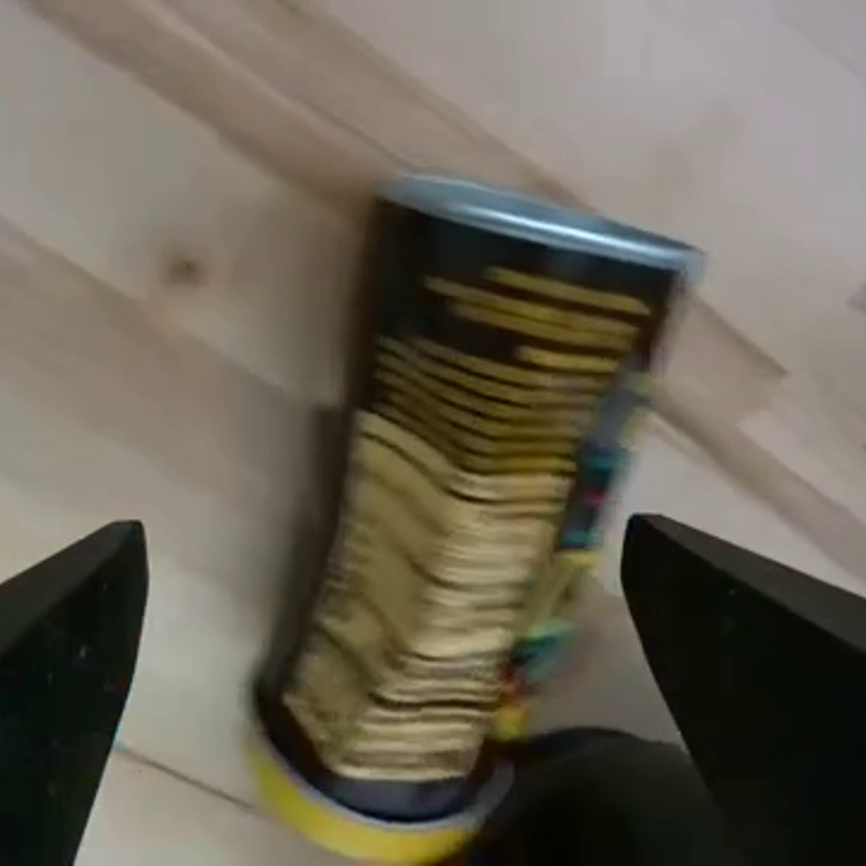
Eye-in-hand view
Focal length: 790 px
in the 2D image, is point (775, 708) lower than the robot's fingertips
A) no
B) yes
B
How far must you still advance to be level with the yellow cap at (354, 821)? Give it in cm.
0.6 centimeters
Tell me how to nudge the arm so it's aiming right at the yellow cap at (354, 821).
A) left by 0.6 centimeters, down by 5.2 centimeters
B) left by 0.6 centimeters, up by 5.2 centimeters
A
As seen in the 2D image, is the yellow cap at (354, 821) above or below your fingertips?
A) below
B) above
A
